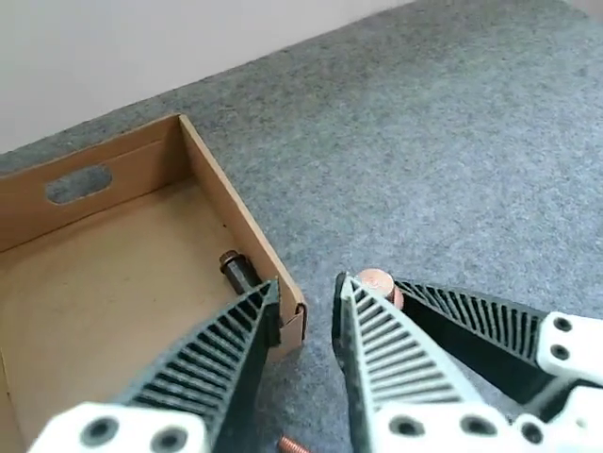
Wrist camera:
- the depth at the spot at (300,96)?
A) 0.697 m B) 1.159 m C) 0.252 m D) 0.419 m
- D
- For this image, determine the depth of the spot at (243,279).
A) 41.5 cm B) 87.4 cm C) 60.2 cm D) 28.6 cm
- D
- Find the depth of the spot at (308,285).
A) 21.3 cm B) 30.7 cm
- B
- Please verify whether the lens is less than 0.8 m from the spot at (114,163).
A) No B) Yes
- B
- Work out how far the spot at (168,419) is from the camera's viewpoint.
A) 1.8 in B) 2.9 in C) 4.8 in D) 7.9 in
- B
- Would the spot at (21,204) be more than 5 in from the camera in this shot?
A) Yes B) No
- A
